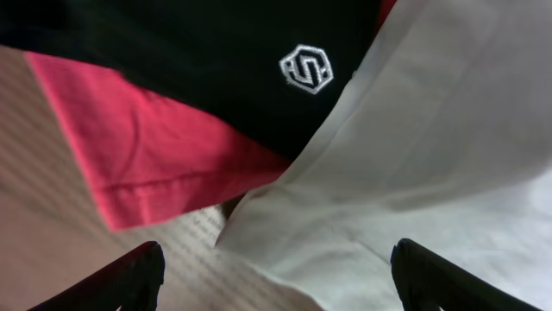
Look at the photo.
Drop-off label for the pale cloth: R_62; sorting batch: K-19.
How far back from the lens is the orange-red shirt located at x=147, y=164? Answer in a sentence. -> It's about 117 millimetres away.
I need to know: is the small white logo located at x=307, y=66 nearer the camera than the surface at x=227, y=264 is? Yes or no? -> yes
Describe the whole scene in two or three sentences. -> Black, red and pale grey pieces of fabric lie close together on a brown wood-look surface, and the black one carries a small white hexagonal logo. Two dark gripper fingertips show at the bottom edge of the photo.
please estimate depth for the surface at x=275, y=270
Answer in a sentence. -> The surface at x=275, y=270 sits about 126 millimetres away.
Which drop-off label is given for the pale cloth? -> The drop-off label for the pale cloth is R_62.
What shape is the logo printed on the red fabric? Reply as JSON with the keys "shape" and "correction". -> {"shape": "hexagon", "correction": "The logo is on the black fabric, not the red one."}
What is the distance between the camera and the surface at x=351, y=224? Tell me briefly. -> Somewhere near 122 millimetres.
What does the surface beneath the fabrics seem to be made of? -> Wood or wood-look material
